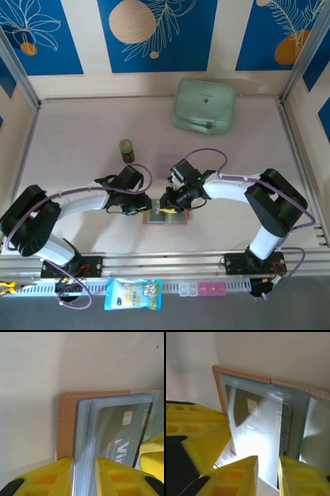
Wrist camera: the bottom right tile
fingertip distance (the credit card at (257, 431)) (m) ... 0.025
